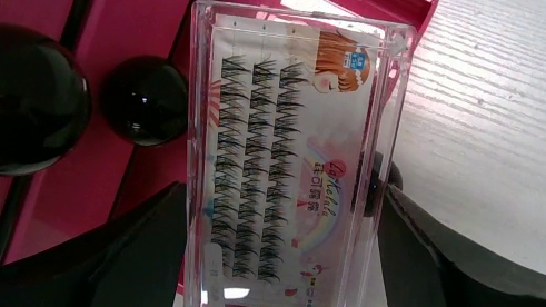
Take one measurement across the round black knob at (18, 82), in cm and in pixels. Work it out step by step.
Real size ≈ 2.9 cm
Opposite edges: (18, 27), (18, 174)
Size in the image = 174 - 27 = 147 px
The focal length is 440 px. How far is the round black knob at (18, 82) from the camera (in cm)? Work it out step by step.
Distance from the camera = focal length · real size / size in the image = 440 · 2.9 / 147 = 8.7 cm
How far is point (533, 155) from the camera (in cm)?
21.4
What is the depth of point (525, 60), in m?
0.211
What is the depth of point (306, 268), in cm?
14.9
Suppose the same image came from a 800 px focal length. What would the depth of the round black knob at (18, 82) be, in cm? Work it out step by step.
Distance from the camera = focal length · real size / size in the image = 800 · 2.9 / 147 = 15.8 cm
